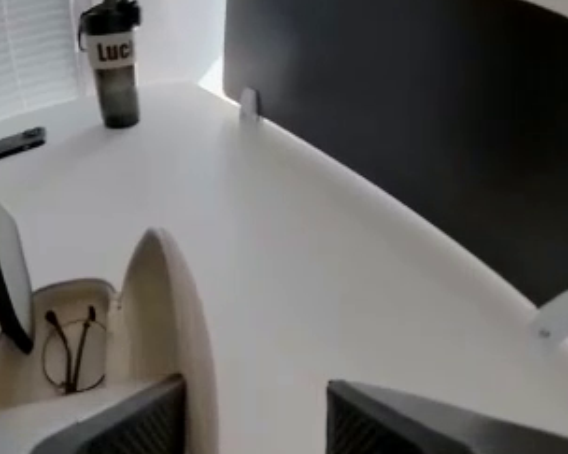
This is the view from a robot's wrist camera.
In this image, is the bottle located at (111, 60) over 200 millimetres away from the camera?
Yes
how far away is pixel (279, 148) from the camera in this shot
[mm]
433
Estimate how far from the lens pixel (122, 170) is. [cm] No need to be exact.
34
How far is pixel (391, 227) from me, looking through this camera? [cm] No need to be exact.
32
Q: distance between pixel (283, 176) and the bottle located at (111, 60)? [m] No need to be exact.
0.32
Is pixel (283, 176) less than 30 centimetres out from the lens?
No
